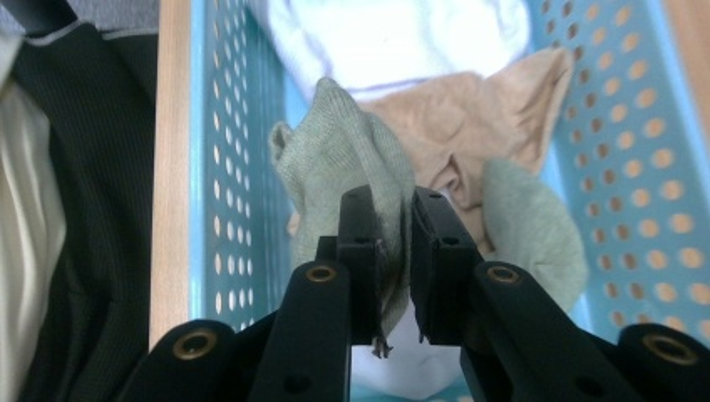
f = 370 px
> Camera-to-white sock near (394, 42) range, in centimetres? Roughly is fine.
Around 23 cm.
> Camera-to-spot at pixel (560, 136) range, in centimetres? Roughly is fine.
Around 23 cm.
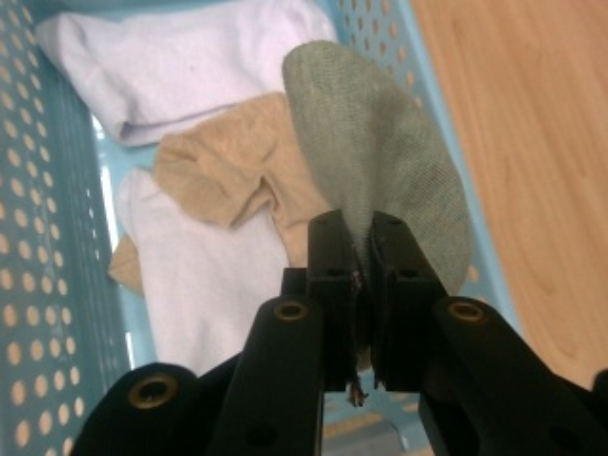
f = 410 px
> Camera-to-spot at pixel (181, 78) range, in centimetres? Roughly is fine.
Around 26 cm.
> Camera-to-spot at pixel (371, 426) range, in centimetres? Roughly is fine.
Around 17 cm.
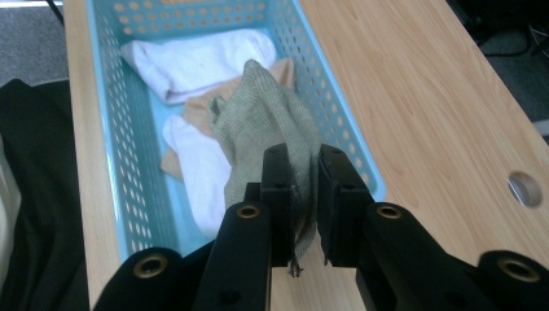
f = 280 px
> Camera-to-light blue perforated basket near (110, 117) range, in centimetres? Roughly is fine.
Around 23 cm.
> Camera-to-spot at pixel (439, 242) range, in centimetres? Roughly is fine.
Around 32 cm.
